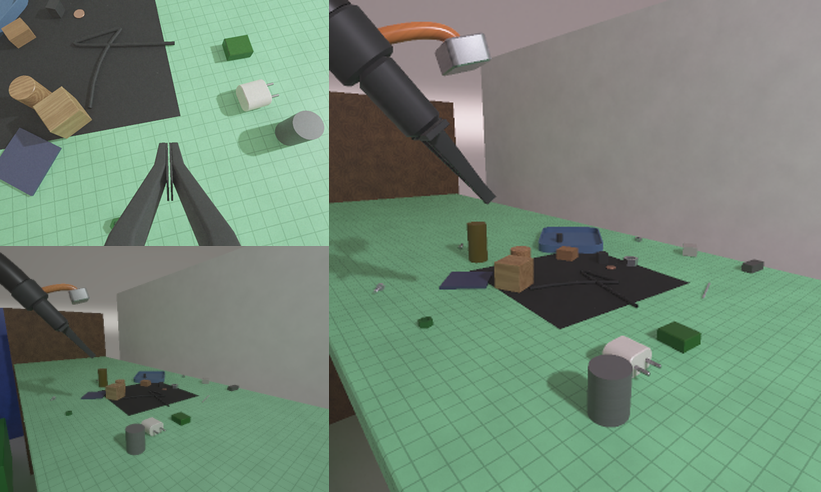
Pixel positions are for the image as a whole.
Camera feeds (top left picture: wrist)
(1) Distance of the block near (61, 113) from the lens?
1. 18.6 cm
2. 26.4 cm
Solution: 2
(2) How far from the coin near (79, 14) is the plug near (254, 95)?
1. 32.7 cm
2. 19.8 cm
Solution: 1
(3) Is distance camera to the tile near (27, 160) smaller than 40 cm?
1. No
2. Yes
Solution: 2
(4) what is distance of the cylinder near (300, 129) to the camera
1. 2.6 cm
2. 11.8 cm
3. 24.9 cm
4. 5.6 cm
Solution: 3
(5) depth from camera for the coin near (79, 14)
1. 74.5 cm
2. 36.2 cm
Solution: 2
